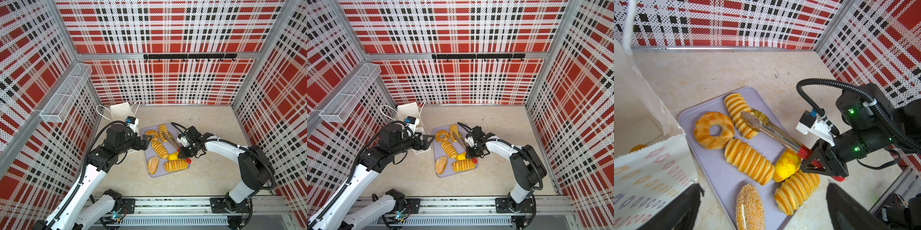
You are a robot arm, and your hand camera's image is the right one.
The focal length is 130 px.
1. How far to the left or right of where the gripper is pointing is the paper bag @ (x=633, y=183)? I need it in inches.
4.6 in to the left, approximately.
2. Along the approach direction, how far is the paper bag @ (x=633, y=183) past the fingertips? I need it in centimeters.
Around 2.1 cm to go.
